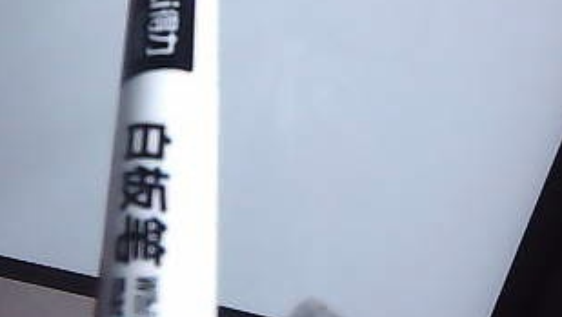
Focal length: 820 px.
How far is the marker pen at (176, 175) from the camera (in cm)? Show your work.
Physical size ≈ 1.3 cm
Edge pixels: (112, 168), (217, 180)
Size in the image = √((217 − 112)² + (180 − 168)²) = 106 px
Distance = focal length × physical size ÷ size in the image = 820 × 1.3 ÷ 106 = 10.1 cm
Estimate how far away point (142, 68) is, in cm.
11.0
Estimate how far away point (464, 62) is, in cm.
38.2
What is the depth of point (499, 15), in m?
0.37
